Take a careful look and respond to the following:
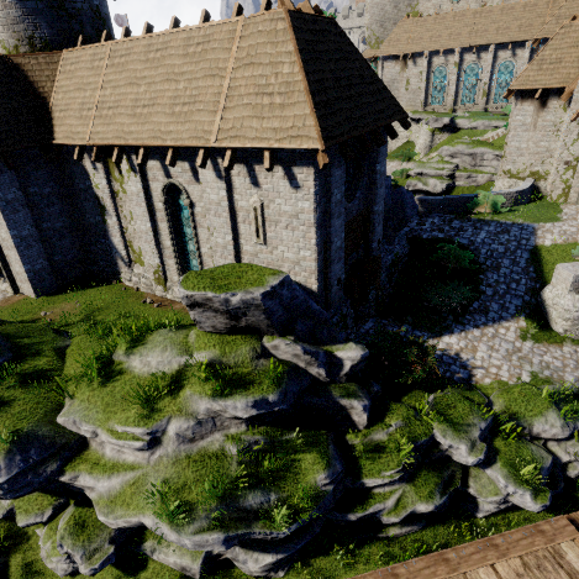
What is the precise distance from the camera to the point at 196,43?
12.2m

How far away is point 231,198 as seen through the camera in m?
12.6

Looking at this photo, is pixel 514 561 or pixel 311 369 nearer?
pixel 514 561

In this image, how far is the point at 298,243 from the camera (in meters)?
12.0

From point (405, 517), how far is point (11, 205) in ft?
56.9

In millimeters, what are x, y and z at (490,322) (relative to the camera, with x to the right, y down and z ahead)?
(8201, 1378, 16557)

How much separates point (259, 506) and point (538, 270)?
16143 millimetres

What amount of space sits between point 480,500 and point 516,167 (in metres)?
22.5

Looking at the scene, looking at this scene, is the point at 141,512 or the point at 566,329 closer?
the point at 141,512

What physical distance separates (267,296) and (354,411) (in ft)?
13.4

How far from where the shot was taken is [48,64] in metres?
15.6

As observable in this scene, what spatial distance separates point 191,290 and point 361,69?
9.49m

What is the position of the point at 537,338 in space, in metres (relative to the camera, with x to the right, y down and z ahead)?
(9.86, 1.98, 16.21)

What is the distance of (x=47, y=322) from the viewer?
46.4 feet

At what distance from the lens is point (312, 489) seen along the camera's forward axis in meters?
9.53

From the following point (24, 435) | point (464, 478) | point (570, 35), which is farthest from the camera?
point (570, 35)

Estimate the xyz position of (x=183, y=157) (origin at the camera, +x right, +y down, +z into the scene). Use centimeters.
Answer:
(-350, -432, 1283)

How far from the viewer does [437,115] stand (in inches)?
1558

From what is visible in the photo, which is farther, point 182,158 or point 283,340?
point 182,158

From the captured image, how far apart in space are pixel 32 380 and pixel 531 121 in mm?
29299

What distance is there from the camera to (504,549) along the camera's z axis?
5.44m

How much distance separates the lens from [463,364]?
14336mm

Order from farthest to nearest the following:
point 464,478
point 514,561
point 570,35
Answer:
point 570,35
point 464,478
point 514,561
